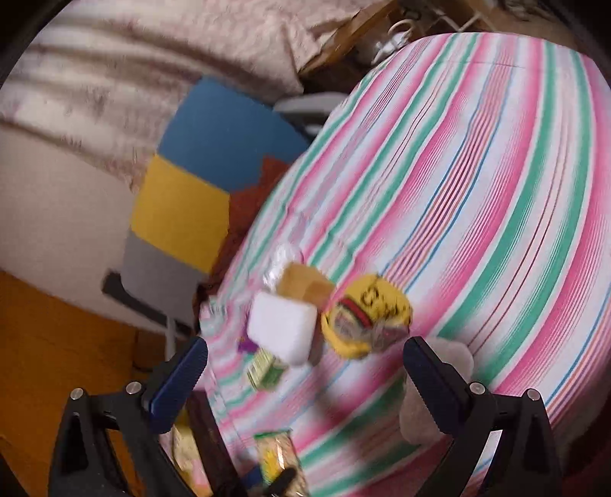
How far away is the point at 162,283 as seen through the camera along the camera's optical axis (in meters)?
1.013

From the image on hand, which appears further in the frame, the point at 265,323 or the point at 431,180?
the point at 265,323

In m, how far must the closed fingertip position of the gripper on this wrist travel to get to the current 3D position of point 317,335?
0.122

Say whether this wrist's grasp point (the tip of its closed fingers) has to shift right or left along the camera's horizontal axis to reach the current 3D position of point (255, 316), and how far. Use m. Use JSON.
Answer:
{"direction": "left", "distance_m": 0.056}

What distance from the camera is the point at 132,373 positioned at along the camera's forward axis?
3.568 feet

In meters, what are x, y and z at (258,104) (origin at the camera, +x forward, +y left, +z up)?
(0.724, 0.174, 0.620)

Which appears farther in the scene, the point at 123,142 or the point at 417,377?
the point at 123,142

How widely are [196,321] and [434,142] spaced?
841 millimetres

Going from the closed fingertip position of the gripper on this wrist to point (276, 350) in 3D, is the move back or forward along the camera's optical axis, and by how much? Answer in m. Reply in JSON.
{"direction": "forward", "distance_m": 0.081}

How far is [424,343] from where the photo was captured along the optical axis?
0.092 meters

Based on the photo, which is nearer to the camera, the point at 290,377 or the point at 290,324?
the point at 290,324

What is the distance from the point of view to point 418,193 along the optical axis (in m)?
0.200

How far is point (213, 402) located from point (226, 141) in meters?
0.846

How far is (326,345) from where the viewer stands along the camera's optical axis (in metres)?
0.231

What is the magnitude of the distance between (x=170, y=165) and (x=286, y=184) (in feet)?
2.256

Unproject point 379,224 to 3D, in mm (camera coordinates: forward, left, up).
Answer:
(229, -77, 45)

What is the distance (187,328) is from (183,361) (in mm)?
1341

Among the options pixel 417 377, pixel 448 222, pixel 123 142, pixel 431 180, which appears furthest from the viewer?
pixel 123 142

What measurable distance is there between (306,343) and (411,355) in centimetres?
12.0

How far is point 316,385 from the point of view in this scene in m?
0.221

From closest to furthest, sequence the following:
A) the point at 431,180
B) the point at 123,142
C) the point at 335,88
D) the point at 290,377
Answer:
the point at 431,180 → the point at 290,377 → the point at 335,88 → the point at 123,142

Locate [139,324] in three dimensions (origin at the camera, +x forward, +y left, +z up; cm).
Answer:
(141.5, 123.7, -42.7)

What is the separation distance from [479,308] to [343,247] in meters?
0.161

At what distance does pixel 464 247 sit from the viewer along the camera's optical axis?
15.2 cm

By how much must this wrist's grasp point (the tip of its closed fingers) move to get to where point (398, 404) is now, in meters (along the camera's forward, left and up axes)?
(0.021, -0.072, -0.069)

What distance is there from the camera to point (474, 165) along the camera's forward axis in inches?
6.15

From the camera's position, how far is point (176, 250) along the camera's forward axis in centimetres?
94.1
